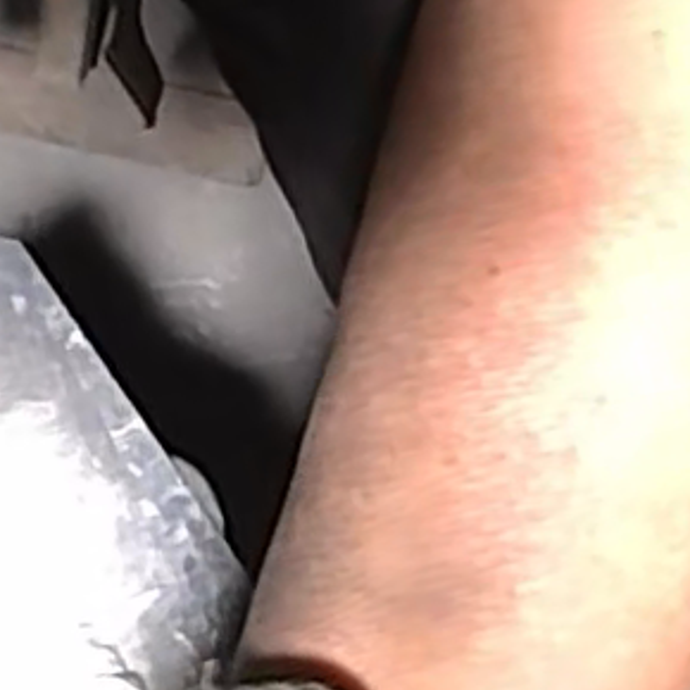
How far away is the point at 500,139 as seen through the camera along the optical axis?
21.4 cm

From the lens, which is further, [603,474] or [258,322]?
[258,322]

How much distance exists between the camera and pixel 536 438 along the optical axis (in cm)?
19.5

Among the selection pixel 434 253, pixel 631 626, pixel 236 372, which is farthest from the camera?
pixel 236 372

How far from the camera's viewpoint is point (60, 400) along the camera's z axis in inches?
16.28

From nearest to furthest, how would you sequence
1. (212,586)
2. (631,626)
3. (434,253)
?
1. (631,626)
2. (434,253)
3. (212,586)

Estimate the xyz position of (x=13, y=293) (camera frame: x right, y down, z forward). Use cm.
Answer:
(-9.7, -1.5, 41.7)

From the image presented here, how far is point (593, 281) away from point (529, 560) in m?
0.039

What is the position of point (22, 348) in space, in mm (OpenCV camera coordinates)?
(-93, 1, 415)

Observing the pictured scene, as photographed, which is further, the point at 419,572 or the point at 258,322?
the point at 258,322

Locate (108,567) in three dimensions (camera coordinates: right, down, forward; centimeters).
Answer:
(-6.6, 6.2, 40.4)

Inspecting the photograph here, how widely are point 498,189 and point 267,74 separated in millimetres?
123

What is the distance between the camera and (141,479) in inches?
16.20

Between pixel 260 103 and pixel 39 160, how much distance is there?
1.333ft

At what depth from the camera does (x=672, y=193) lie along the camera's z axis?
0.664 feet

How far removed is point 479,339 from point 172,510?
0.224 m

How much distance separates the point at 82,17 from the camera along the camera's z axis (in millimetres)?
651

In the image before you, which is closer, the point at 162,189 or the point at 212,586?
the point at 212,586

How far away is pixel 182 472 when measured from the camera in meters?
0.414

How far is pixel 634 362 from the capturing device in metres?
0.198

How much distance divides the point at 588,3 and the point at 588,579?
3.24 inches

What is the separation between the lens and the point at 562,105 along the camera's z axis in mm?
210

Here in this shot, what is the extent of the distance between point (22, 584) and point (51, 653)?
2.1 centimetres
